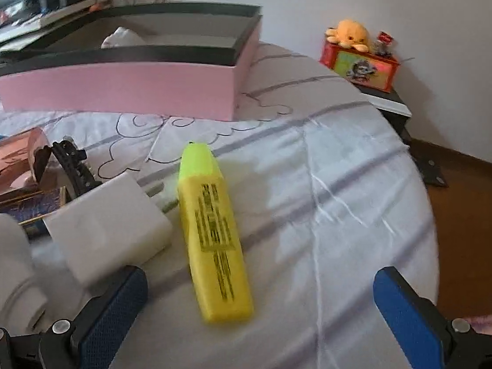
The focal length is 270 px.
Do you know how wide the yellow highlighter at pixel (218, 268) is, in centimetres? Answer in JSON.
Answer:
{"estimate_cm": 2.4}
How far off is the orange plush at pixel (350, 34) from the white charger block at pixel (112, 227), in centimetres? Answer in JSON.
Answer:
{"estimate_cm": 113.9}
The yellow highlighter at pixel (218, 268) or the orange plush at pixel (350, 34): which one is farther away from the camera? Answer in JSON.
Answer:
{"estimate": "orange plush"}
